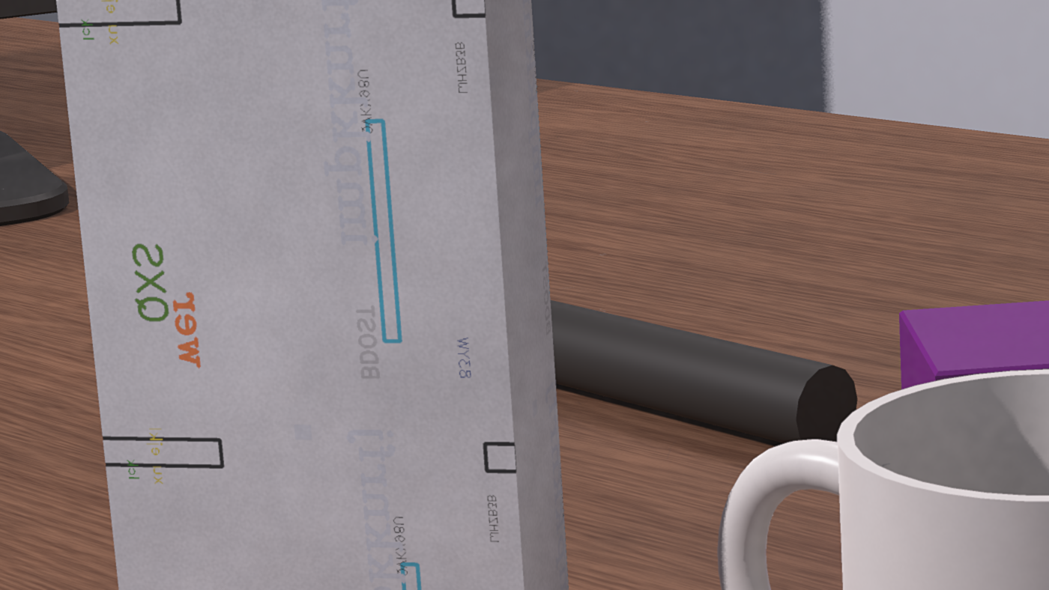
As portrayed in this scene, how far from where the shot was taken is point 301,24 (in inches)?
22.08

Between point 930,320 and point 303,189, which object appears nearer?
point 303,189

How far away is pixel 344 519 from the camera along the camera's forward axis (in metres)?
0.587

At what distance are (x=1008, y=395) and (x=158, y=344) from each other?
0.172 meters

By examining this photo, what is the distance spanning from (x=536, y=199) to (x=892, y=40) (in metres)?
0.899

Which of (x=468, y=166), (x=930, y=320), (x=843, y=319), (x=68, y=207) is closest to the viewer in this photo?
(x=468, y=166)

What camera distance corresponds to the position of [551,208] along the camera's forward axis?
1.118 meters

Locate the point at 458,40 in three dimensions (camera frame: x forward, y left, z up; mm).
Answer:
(554, 13, 49)

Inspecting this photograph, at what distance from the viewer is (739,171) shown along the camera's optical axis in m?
1.160

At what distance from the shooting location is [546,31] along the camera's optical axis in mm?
1638

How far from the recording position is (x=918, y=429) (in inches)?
22.43

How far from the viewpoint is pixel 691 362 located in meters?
0.825

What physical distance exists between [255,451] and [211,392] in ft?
0.049

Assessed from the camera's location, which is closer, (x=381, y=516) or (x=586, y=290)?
(x=381, y=516)

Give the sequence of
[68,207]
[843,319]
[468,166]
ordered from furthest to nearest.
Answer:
[68,207] → [843,319] → [468,166]

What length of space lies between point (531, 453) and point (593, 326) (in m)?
0.274

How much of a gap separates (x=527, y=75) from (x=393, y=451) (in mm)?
81

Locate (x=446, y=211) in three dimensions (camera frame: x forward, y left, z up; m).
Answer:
(0.564, 0.015, 0.016)

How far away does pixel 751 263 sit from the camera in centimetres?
101.6

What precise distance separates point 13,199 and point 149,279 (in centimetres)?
58.2

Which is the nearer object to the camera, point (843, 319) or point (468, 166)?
point (468, 166)

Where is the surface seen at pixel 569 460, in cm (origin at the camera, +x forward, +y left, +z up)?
(81.3, -1.3, -4.7)

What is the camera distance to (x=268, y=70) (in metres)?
0.565
